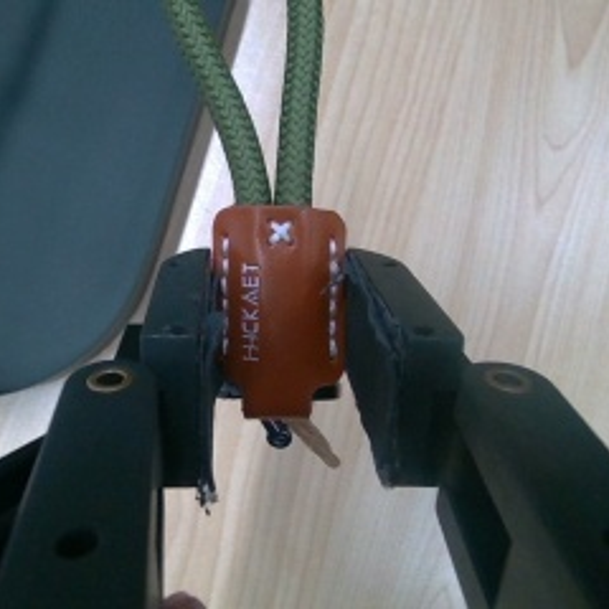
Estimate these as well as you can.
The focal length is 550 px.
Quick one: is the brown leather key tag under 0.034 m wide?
yes

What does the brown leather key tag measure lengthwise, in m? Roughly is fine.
0.04

